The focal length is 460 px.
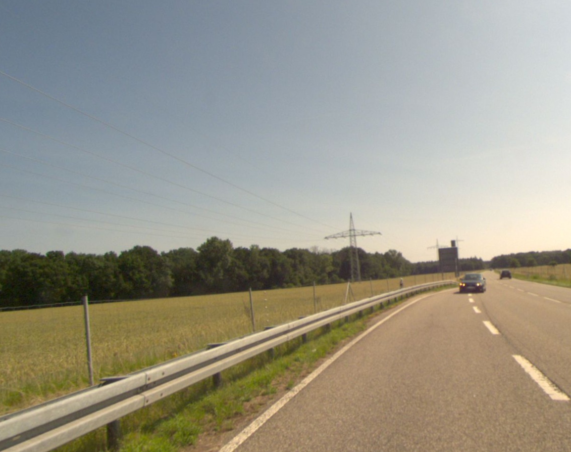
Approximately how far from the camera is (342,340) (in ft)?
36.7

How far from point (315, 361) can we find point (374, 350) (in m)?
1.71

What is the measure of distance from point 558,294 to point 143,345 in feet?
70.6

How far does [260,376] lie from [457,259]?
54854mm

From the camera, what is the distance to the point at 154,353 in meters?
17.7

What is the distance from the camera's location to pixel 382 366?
8033mm

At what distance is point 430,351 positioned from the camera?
914 centimetres

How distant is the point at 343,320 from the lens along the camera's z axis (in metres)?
12.2

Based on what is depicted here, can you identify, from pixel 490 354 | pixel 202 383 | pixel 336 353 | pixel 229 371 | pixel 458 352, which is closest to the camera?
pixel 202 383

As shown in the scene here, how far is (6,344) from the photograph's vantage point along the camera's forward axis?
3020 centimetres

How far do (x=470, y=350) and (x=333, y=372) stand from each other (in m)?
3.04

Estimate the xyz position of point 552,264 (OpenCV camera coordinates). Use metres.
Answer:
(31.94, 4.18, 49.08)

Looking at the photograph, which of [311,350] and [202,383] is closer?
[202,383]

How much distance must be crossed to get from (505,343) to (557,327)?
3120mm

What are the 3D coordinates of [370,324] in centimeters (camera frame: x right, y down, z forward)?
(279, 321, 1479)

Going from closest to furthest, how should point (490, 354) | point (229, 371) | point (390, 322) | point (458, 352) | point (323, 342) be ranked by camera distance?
point (229, 371) → point (490, 354) → point (458, 352) → point (323, 342) → point (390, 322)

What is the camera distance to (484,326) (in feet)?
40.7

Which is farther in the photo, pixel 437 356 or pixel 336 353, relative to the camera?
pixel 336 353

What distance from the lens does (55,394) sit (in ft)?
47.0

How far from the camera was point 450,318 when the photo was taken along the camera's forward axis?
1503 centimetres

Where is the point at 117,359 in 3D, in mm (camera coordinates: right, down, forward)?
(-5147, 4469, 17208)

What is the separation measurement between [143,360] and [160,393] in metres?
14.0

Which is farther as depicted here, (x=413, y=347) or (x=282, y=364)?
(x=413, y=347)
